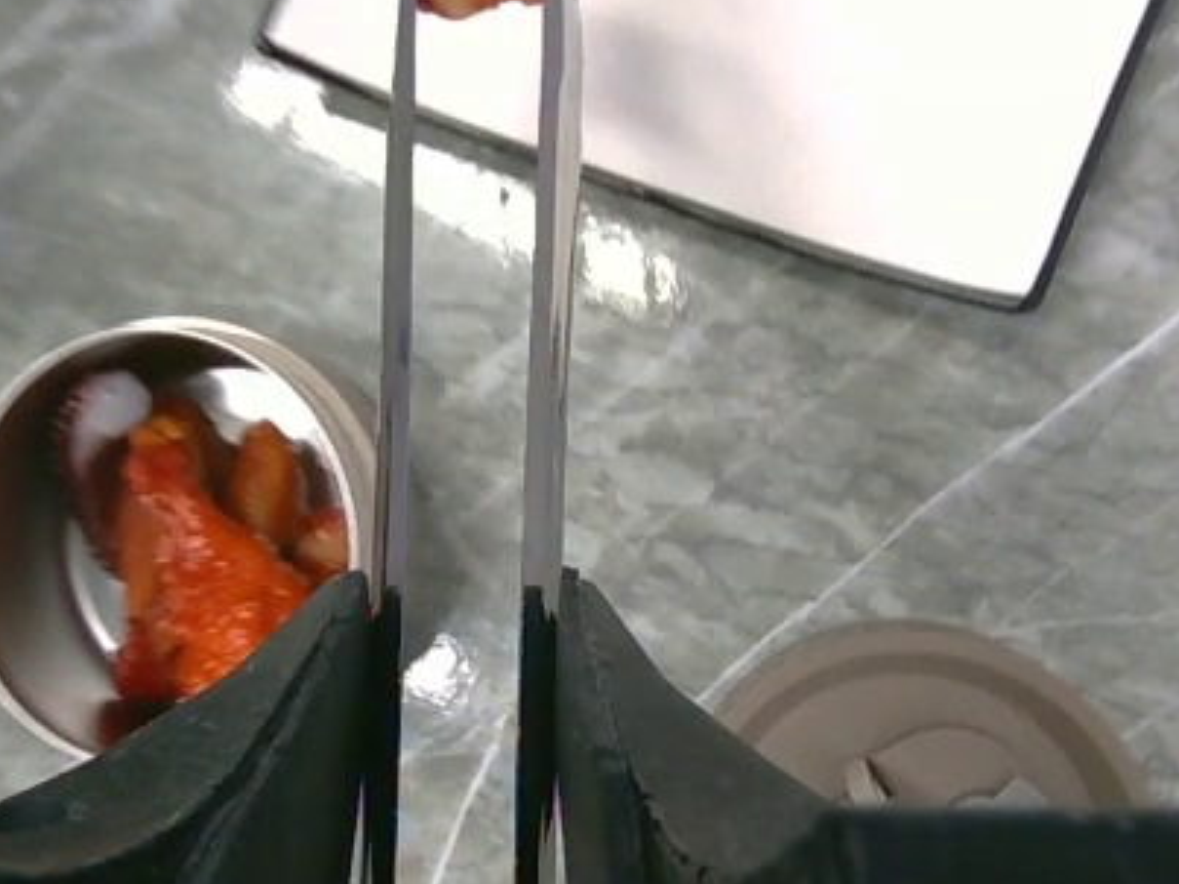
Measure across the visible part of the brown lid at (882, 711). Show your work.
Actual span ≈ 8.8 cm
Opposite edges: (721, 708), (1098, 716)
Apparent span = √((1098 - 721)² + (716 - 708)²) = 377 px
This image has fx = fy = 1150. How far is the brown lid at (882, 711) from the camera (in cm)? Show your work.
Distance = focal length · actual span / apparent span = 1150 · 8.8 / 377 = 26.8 cm
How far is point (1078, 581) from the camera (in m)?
0.290
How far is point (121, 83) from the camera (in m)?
0.344
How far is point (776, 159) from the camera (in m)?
0.290
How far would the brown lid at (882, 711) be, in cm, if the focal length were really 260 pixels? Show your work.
Distance = focal length · actual span / apparent span = 260 · 8.8 / 377 = 6.1 cm
